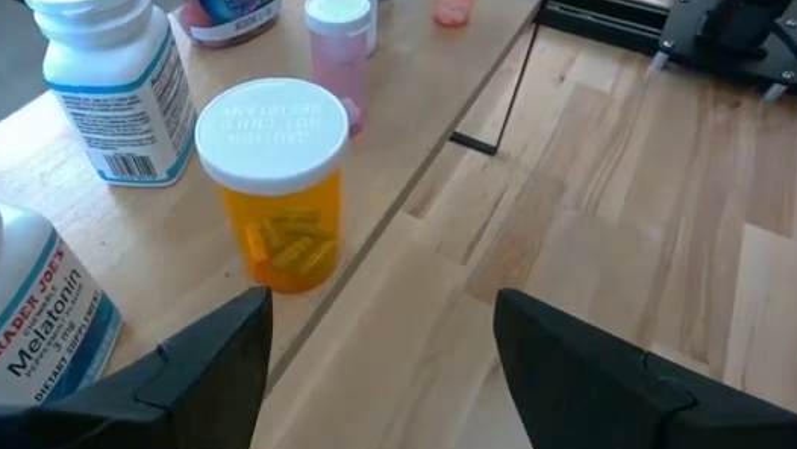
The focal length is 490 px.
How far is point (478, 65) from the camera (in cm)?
27.4
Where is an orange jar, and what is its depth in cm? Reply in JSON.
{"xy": [273, 126], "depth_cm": 14.4}
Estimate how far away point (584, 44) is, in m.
0.548
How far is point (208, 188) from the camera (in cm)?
21.8
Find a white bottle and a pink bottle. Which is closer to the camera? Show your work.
White bottle: pixel (111, 64), depth ≈ 17.3 cm
Pink bottle: pixel (337, 8), depth ≈ 19.4 cm
Comparison: 17.3 < 19.4
Closer: white bottle
